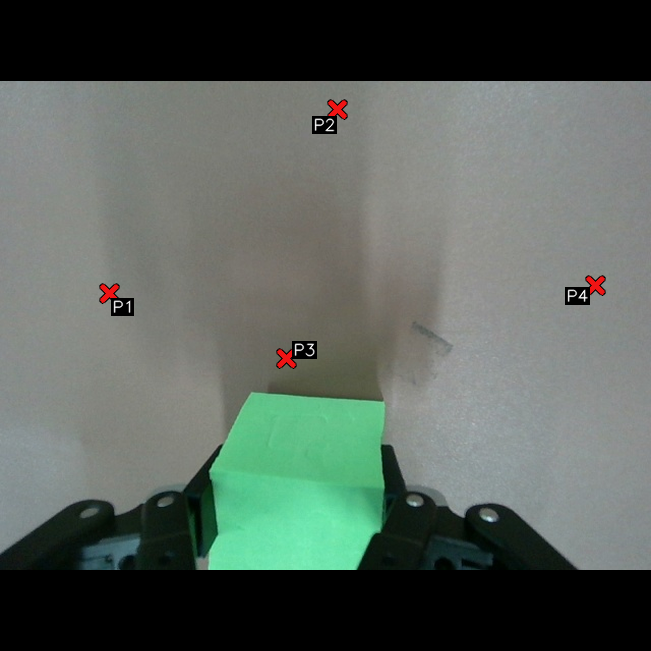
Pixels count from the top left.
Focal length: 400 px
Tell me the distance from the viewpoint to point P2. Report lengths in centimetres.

15.2 cm

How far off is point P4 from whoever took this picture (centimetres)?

15.3 cm

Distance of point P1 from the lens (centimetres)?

18.4 cm

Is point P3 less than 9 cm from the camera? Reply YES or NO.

NO

